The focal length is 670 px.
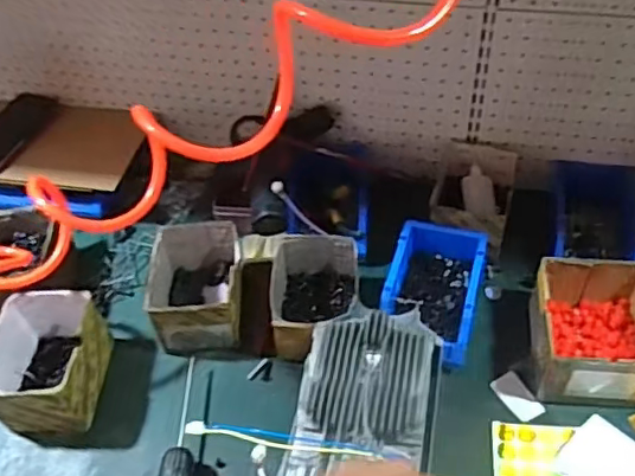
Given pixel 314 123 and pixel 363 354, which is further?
pixel 314 123

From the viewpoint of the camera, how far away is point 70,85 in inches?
43.60

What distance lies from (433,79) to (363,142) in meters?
0.158

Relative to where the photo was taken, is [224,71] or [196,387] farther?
[224,71]

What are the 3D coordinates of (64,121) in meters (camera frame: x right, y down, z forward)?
(-0.400, -0.185, 1.078)

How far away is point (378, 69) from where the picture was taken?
93.6 cm

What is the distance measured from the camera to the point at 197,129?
3.638 feet

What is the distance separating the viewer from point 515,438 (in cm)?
78.3

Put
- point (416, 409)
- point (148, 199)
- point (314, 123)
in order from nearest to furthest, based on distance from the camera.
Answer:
point (416, 409) < point (148, 199) < point (314, 123)

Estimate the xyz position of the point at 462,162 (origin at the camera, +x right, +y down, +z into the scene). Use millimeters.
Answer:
(219, -113, 1006)

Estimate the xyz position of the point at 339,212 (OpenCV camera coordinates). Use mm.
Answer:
(33, -38, 1014)

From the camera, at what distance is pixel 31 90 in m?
1.129

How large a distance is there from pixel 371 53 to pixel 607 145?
355 millimetres

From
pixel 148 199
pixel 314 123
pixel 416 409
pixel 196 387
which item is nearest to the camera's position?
pixel 416 409

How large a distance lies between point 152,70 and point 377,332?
1.966 ft

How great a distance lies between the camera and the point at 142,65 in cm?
104.5

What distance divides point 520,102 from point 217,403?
57.2 centimetres

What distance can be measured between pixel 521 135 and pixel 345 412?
1.744ft

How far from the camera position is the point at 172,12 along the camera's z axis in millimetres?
953

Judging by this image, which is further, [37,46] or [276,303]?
[37,46]

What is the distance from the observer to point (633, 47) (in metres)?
0.825

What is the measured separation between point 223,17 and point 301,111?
17.7cm

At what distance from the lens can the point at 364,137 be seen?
1.032 meters
